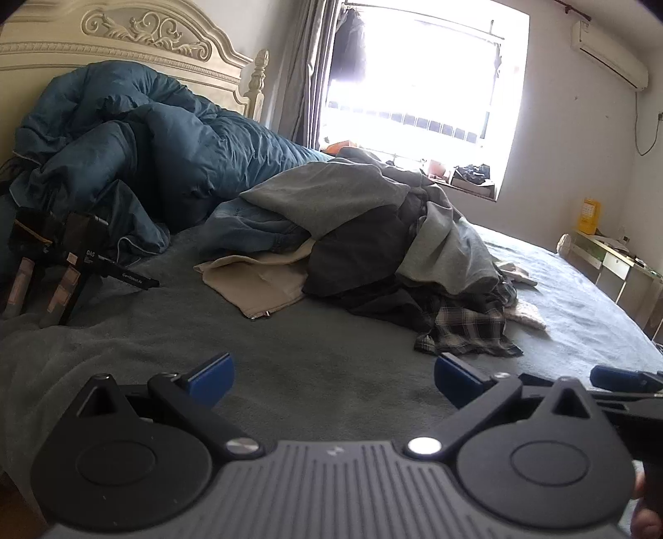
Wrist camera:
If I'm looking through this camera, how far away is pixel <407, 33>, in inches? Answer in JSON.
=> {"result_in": 78.8}
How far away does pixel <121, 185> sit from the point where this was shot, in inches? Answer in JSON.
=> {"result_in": 20.6}
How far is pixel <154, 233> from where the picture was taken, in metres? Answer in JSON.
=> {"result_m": 0.556}
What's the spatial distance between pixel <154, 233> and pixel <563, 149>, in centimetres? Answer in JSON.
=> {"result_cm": 248.7}
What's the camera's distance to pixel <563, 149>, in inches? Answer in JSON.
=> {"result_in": 65.1}
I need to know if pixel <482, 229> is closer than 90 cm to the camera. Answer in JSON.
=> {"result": false}
